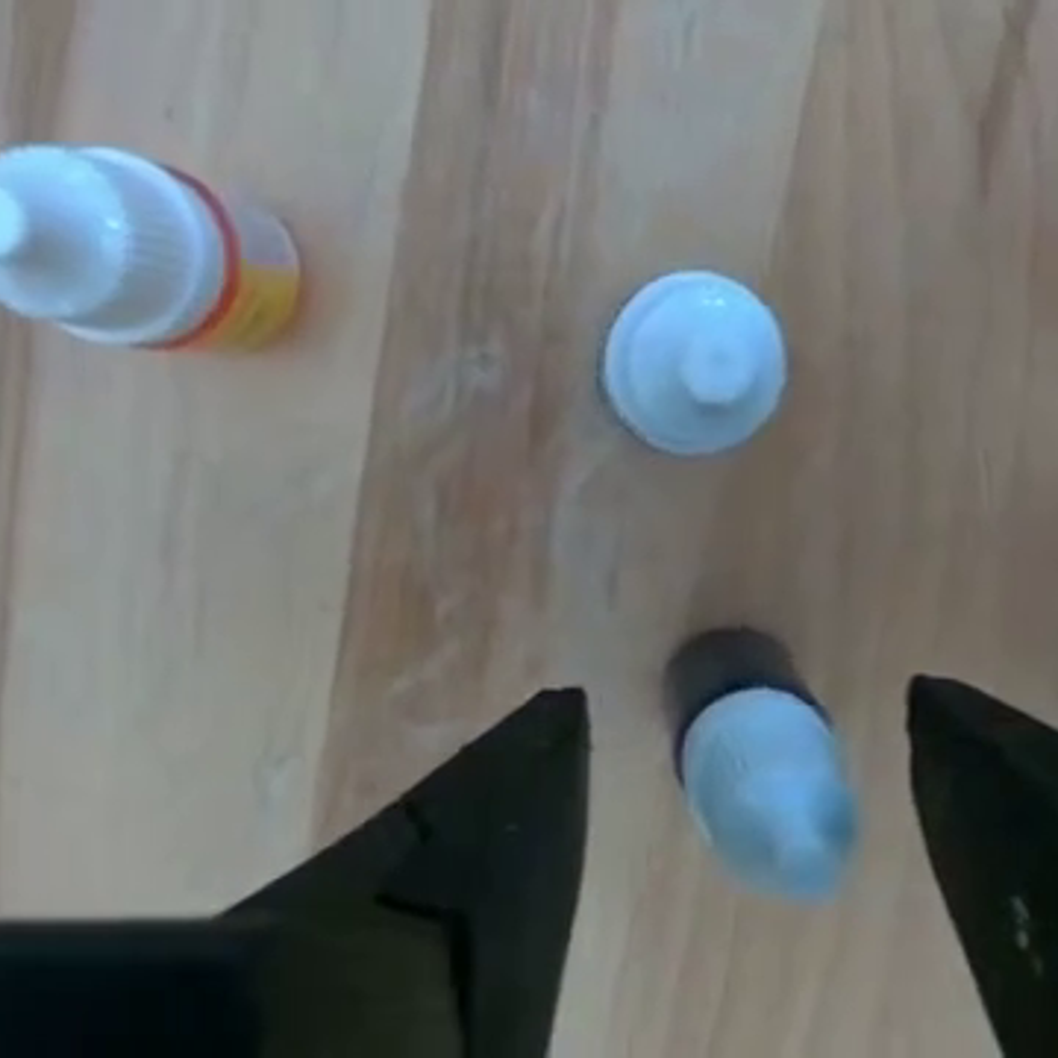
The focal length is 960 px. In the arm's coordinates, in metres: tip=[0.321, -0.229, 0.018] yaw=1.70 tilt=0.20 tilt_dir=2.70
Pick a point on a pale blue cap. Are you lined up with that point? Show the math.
Pale blue cap: at (753, 768)
Where the gripper would land: (742, 705)
Gap right in the picture ≈ -0.003 m
Gap up in the picture ≈ 0.001 m
Picture right, in the arm's axes = (cos(yaw), sin(yaw)) = (cos(1.70), sin(1.70)) = (-0.129, 0.992)
Picture up, in the arm's axes = (-sin(yaw), cos(yaw)) = (-0.992, -0.129)
Move = gap right * picture right + gap up * picture up = -0.003 * (-0.129, 0.992) + 0.001 * (-0.992, -0.129) = (-0.001, -0.003) m
Goal = tip + move = (0.321, -0.229) + (-0.001, -0.003) = (0.320, -0.232) m
Length of the move = sqrt((-0.001)^2 + (-0.003)^2) = 0.003 m
Lined up (within 0.02 m)? 0.003 < 0.02, so yes
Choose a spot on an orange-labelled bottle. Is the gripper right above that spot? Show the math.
Orange-labelled bottle: at (119, 251)
Where the gripper would land: (742, 705)
Gap right in the picture ≈ -0.056 m
Gap up in the picture ≈ 0.048 m
Picture right, in the arm's axes = (cos(yaw), sin(yaw)) = (cos(1.70), sin(1.70)) = (-0.129, 0.992)
Picture up, in the arm's axes = (-sin(yaw), cos(yaw)) = (-0.992, -0.129)
Move = gap right * picture right + gap up * picture up = -0.056 * (-0.129, 0.992) + 0.048 * (-0.992, -0.129) = (-0.040, -0.062) m
Goal = tip + move = (0.321, -0.229) + (-0.040, -0.062) = (0.281, -0.291) m
Length of the move = sqrt((-0.040)^2 + (-0.062)^2) = 0.074 m
Lined up (within 0.02 m)? 0.074 >= 0.02, so no
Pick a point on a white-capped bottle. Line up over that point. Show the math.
White-capped bottle: at (695, 360)
Where the gripper would land: (742, 705)
Gap right in the picture ≈ -0.009 m
Gap up in the picture ≈ 0.038 m
Picture right, in the arm's axes = (cos(yaw), sin(yaw)) = (cos(1.70), sin(1.70)) = (-0.129, 0.992)
Picture up, in the arm's axes = (-sin(yaw), cos(yaw)) = (-0.992, -0.129)
Move = gap right * picture right + gap up * picture up = -0.009 * (-0.129, 0.992) + 0.038 * (-0.992, -0.129) = (-0.037, -0.014) m
Goal = tip + move = (0.321, -0.229) + (-0.037, -0.014) = (0.284, -0.243) m
Length of the move = sqrt((-0.037)^2 + (-0.014)^2) = 0.040 m
Lined up already (within 0.02 m)? 0.040 >= 0.02, so no
